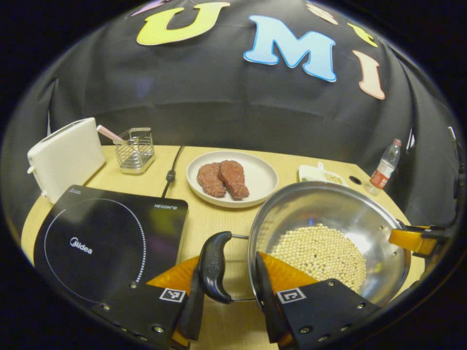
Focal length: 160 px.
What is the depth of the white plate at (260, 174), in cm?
37.3
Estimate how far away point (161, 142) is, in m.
0.526
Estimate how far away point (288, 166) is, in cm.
47.4
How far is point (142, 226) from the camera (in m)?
0.171
